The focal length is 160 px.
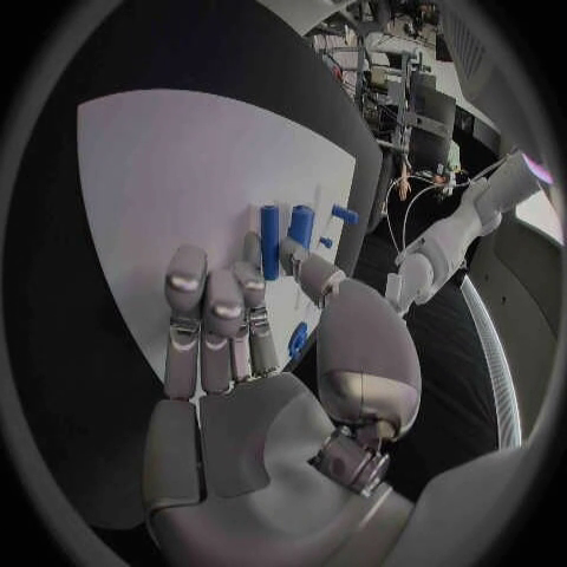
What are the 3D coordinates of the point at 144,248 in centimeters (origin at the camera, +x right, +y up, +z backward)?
(-8.0, 1.6, -7.4)

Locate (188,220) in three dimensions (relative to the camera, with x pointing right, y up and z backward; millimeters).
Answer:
(-60, 33, -91)

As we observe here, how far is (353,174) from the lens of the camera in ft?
0.960

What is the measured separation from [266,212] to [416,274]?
12.28 inches

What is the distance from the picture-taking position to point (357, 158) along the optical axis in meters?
0.283

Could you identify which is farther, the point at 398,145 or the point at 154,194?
the point at 398,145

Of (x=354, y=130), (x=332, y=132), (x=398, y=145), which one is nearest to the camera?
(x=332, y=132)

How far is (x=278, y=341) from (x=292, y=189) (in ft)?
0.672

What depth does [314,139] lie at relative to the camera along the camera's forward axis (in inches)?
6.12

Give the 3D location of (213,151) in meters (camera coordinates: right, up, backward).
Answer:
(-0.043, 0.069, -0.085)

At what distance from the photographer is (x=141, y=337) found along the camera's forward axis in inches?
3.37

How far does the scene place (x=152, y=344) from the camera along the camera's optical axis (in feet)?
0.311

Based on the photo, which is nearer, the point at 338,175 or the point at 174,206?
the point at 174,206

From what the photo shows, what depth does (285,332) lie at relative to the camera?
0.288 m

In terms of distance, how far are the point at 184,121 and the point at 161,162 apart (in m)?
0.024

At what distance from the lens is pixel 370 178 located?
1.380 ft

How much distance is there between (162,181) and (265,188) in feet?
0.280

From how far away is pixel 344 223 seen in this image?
350 millimetres

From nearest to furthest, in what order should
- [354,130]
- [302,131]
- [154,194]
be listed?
1. [154,194]
2. [302,131]
3. [354,130]

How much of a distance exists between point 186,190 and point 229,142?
0.134 ft

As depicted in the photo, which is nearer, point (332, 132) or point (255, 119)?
point (255, 119)

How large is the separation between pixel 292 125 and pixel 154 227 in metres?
0.138

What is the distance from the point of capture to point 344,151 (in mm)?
223
